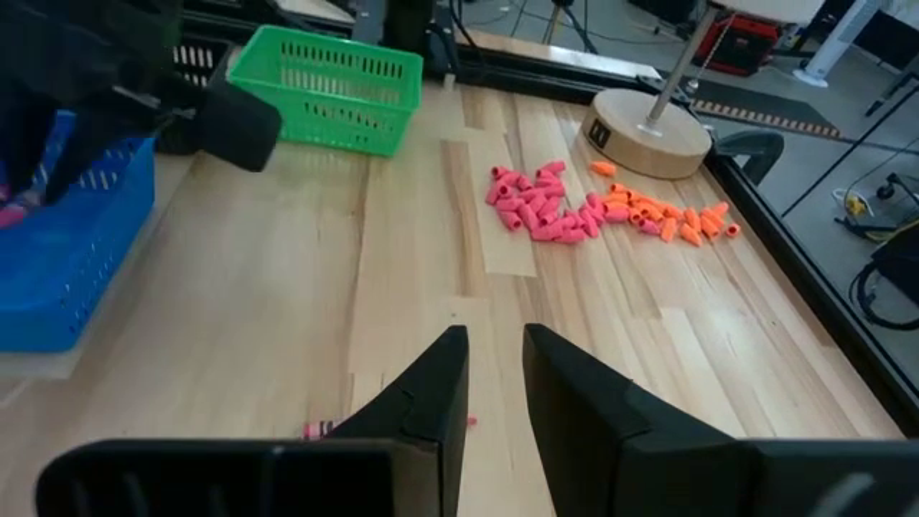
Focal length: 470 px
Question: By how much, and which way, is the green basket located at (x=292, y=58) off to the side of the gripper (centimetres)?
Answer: 17.5 to the left

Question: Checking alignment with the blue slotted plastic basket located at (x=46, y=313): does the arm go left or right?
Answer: left

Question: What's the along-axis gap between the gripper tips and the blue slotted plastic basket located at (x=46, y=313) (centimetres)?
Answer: 9.1

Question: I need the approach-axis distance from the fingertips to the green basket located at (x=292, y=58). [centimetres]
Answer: 40.4

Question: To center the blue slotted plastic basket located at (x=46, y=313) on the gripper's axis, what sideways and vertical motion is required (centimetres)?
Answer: 19.7 to the left, 4.0 down

